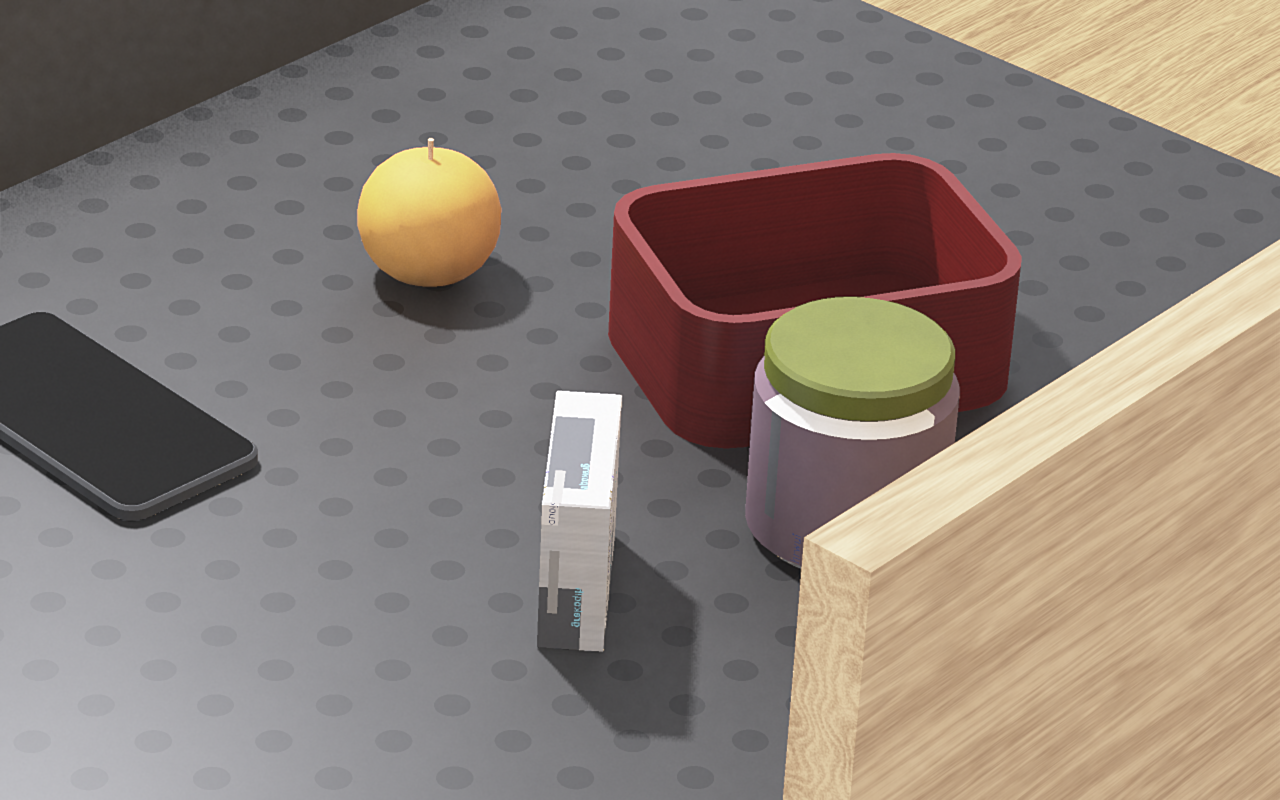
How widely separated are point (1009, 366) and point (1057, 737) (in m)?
0.799

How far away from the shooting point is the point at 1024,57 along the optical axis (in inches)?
147.20

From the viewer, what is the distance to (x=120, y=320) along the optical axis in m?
1.829

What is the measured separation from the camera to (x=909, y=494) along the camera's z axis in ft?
3.067

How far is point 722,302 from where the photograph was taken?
186.1cm

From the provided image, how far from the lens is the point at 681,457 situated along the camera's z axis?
175.2cm

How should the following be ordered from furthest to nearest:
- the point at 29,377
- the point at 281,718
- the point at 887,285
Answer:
the point at 887,285
the point at 29,377
the point at 281,718

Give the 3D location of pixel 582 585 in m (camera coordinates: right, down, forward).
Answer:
(-0.023, 0.076, 1.607)

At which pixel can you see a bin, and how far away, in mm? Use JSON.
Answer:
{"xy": [796, 263], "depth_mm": 1870}

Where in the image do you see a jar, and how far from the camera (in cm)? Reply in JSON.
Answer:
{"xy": [843, 413], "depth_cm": 163.2}

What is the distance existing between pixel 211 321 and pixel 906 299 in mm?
328

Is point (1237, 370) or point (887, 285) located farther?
point (887, 285)

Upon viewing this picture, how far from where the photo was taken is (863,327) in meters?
1.670

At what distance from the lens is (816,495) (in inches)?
65.05

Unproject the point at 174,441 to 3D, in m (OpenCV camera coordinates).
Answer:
(-0.204, 0.018, 1.729)

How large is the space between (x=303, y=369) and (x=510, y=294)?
0.118 metres

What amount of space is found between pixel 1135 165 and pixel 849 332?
0.382 m

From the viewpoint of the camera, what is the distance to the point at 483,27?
2.097 meters

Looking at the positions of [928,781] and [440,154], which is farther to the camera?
[440,154]
